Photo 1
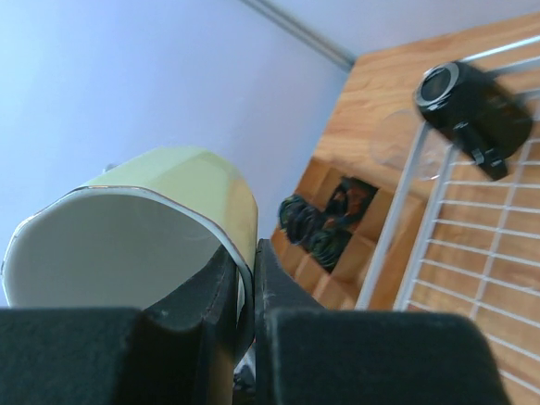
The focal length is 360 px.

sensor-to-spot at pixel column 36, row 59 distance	69.7 cm
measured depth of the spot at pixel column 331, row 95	93.8 cm
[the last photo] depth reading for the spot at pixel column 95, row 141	77.1 cm
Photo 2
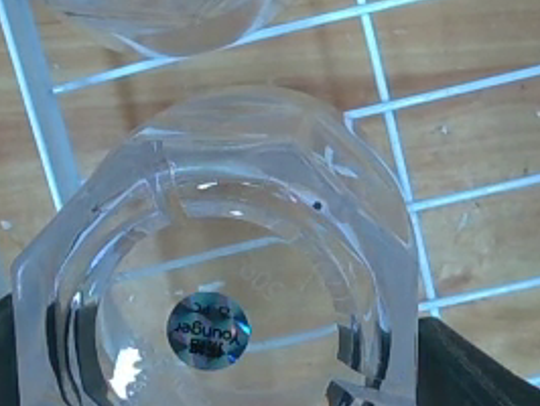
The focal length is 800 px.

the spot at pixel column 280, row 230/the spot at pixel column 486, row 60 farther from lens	the spot at pixel column 486, row 60
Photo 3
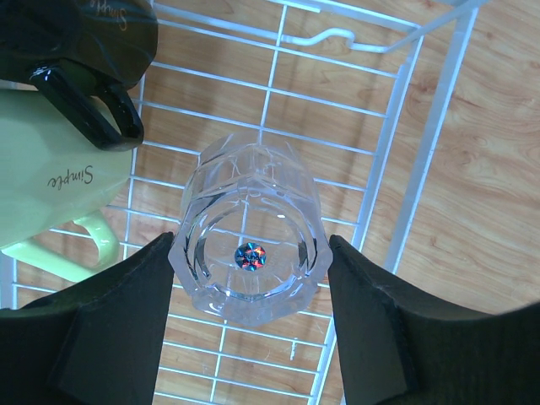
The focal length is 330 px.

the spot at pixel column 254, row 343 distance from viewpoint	31.8 cm
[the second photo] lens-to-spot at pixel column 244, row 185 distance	12.1 cm
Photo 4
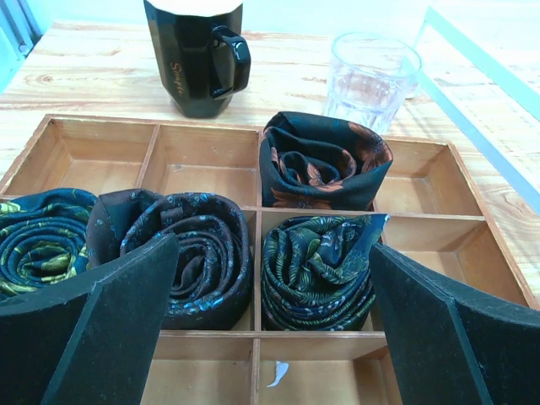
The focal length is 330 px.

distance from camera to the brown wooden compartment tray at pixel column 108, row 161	29.6 cm
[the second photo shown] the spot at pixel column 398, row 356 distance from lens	12.2 cm
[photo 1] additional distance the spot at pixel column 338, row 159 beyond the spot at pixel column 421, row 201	29.7 cm
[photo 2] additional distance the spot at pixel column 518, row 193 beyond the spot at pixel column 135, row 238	13.1 cm
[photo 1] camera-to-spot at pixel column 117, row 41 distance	73.9 cm
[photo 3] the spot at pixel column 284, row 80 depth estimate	25.7 cm
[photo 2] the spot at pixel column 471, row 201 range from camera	25.3 cm
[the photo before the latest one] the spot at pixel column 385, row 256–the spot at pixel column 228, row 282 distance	20.5 cm
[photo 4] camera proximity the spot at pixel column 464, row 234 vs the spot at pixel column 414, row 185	the spot at pixel column 464, row 234
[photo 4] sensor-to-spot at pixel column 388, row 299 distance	12.5 cm
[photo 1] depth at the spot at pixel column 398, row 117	65.7 cm
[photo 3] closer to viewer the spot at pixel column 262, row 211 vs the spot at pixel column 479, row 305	the spot at pixel column 262, row 211
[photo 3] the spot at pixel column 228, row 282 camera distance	12.9 cm
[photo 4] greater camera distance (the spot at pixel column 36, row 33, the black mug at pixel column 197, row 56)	the spot at pixel column 36, row 33
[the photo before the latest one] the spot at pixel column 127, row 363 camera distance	8.9 cm
